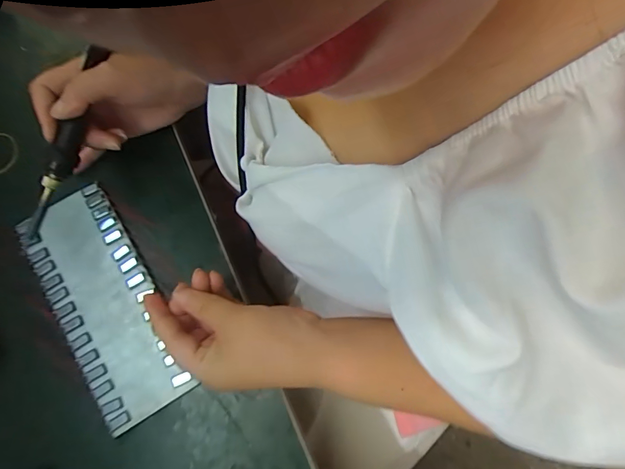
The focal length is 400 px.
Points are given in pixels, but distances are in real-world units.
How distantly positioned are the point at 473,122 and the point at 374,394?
172 millimetres

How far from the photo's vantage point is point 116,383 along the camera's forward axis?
0.31 metres

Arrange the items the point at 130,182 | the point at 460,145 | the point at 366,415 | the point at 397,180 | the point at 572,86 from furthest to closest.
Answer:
the point at 366,415
the point at 130,182
the point at 397,180
the point at 460,145
the point at 572,86

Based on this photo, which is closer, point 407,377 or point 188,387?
point 407,377

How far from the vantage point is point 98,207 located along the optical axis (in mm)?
345

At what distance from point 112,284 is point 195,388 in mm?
109

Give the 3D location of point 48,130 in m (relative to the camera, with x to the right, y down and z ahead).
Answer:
(-0.192, -0.076, 0.292)

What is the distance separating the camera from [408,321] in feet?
0.58

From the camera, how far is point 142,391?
12.29 inches

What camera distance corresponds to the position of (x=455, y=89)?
6.04 inches

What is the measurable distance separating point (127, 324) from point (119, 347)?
19mm

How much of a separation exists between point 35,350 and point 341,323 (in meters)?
0.29

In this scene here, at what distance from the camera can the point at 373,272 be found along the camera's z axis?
213mm

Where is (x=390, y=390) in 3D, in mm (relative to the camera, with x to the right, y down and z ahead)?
(49, 98, 251)

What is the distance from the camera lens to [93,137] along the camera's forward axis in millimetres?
306

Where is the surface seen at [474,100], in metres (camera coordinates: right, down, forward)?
(0.061, -0.050, 0.150)

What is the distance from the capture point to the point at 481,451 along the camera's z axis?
985 mm

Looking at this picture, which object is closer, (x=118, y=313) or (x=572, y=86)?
(x=572, y=86)

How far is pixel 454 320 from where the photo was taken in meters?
0.17

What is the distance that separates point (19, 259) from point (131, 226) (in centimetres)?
11.1

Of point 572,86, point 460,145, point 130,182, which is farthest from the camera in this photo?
point 130,182

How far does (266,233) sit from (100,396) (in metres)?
0.19

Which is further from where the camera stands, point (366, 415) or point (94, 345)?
point (366, 415)
